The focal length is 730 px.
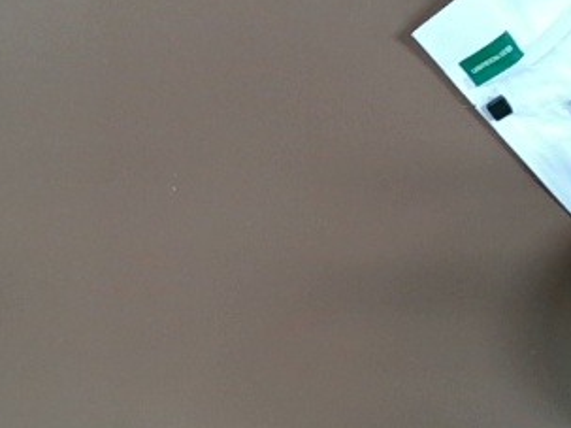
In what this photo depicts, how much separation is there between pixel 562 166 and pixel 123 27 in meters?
0.342

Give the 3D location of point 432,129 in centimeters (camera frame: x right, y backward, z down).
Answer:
(10.9, -54.8, -6.3)

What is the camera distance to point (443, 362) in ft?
1.982

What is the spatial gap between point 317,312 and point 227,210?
110mm

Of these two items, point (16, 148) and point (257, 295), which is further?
point (257, 295)

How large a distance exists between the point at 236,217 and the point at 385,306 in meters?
0.139

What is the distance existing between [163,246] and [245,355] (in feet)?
0.370

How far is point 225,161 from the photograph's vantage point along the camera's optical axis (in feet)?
1.778

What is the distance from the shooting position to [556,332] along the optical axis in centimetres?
60.4

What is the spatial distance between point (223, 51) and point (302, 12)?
0.206 ft

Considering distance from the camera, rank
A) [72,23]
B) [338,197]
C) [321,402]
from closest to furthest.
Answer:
[72,23]
[338,197]
[321,402]

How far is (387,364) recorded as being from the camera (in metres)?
0.601

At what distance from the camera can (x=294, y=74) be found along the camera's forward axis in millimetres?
528

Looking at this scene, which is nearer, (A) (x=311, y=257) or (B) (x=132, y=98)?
(B) (x=132, y=98)

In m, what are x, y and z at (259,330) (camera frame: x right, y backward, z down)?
(-0.022, -0.583, 0.092)

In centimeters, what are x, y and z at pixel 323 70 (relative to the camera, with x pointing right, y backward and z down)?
(2.7, -52.9, -10.4)

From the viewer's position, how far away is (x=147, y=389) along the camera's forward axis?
1.938 ft

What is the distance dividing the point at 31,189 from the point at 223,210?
14.5 cm

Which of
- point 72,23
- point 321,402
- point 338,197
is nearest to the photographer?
point 72,23

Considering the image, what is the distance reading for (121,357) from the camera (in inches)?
22.86

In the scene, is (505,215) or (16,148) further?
(505,215)

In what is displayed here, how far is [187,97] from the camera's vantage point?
526mm

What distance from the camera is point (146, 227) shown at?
55.2 cm
